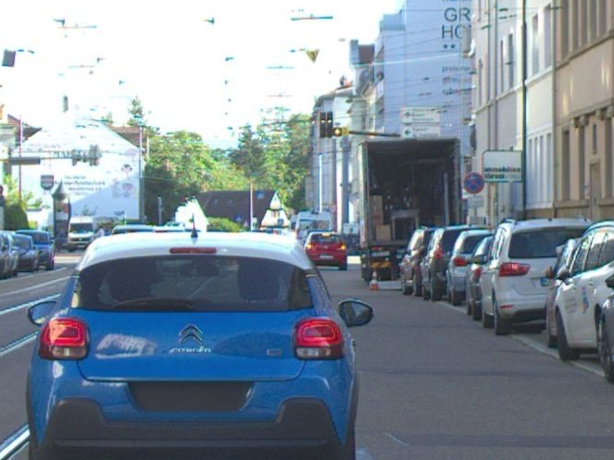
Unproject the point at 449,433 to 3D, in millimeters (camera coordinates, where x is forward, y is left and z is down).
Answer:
(22790, -1022, 1451)

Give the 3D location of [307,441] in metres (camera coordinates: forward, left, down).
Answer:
(15.45, 0.00, 1.03)

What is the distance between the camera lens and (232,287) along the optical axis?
1562 centimetres

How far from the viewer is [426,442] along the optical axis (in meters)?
21.7

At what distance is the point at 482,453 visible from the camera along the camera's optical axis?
66.8 feet

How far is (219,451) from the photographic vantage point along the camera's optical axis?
50.5ft

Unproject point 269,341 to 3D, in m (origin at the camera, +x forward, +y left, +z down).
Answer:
(15.48, 0.18, 0.54)

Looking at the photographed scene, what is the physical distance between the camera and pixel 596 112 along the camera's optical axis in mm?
77410

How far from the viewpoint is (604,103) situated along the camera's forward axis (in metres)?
75.0

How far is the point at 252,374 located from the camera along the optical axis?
15454 millimetres

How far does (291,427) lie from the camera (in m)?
15.4

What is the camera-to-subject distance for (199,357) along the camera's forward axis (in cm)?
1546
